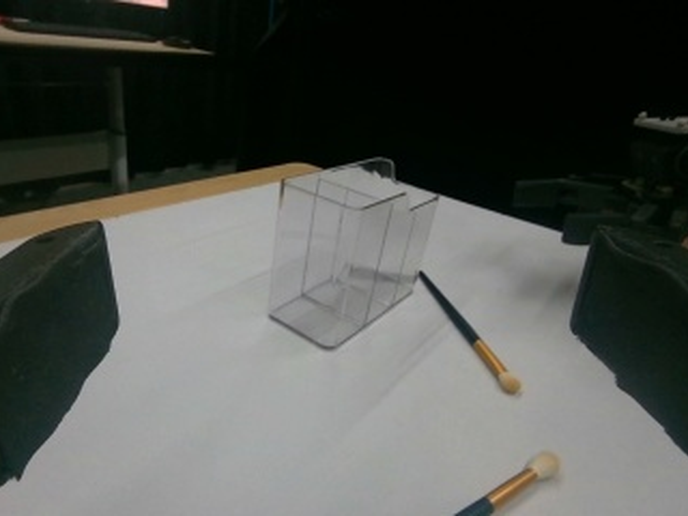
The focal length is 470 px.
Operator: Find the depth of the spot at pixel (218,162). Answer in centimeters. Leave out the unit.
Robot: 266.6
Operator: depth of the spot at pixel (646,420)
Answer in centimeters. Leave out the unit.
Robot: 30.6
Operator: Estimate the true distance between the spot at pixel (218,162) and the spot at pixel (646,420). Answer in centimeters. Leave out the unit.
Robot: 261.8
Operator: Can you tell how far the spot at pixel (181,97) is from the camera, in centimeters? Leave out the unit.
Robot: 232.1
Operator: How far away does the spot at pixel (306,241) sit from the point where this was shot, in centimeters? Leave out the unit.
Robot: 29.6
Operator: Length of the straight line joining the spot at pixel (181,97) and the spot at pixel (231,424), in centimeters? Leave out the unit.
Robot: 239.4
